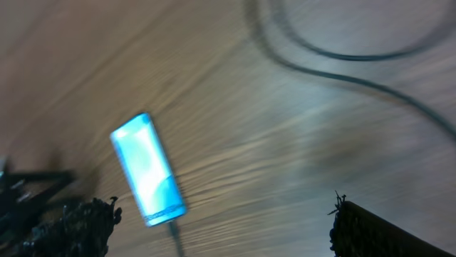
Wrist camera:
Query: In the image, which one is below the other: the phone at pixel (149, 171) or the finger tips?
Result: the finger tips
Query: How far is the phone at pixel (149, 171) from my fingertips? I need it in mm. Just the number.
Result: 266
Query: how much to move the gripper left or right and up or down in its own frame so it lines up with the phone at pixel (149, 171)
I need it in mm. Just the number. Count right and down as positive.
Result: [-113, 126]
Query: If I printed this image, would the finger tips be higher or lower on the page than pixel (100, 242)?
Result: higher
